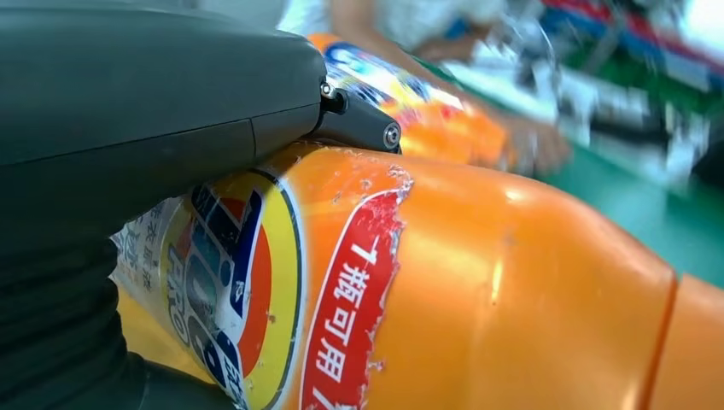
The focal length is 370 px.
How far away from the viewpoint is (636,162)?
56.8 cm
